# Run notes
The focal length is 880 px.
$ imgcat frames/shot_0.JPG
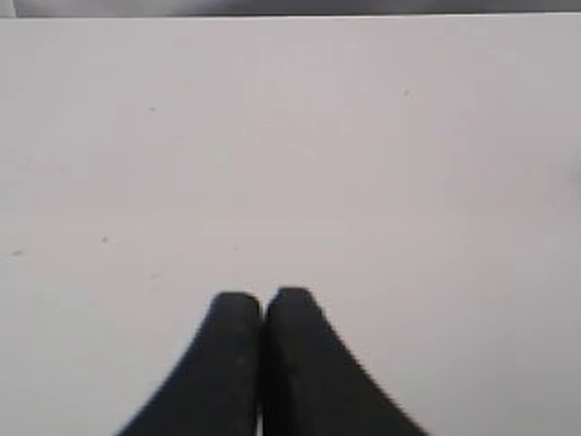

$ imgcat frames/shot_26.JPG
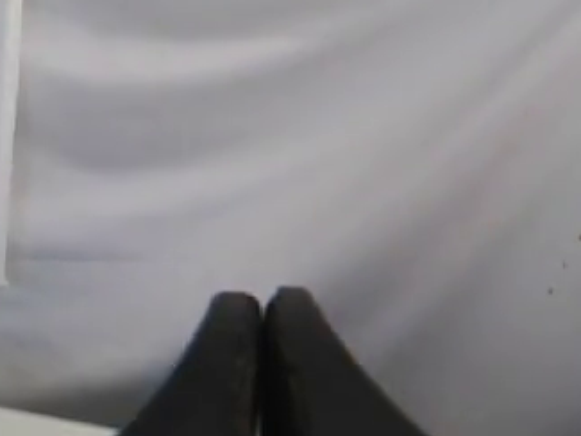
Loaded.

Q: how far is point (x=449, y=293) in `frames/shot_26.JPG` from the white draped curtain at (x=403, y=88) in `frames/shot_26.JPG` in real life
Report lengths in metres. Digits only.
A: 0.222
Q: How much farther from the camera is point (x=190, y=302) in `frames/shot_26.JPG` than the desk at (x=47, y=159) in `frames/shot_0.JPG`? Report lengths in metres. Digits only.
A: 0.422
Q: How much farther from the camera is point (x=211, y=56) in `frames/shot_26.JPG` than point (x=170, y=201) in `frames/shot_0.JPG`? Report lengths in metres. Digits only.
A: 0.369
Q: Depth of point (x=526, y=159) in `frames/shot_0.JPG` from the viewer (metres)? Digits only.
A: 0.497
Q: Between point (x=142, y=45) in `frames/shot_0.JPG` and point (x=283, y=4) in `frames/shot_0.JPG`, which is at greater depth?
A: point (x=283, y=4) in `frames/shot_0.JPG`
